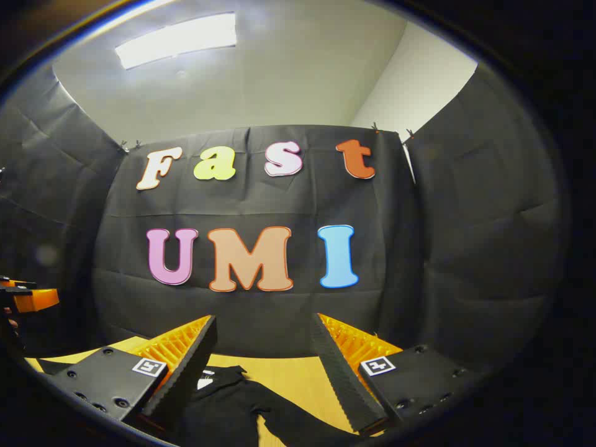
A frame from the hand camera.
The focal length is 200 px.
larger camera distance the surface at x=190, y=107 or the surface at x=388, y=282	The surface at x=190, y=107
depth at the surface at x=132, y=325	64.4cm
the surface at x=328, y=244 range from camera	87.9cm
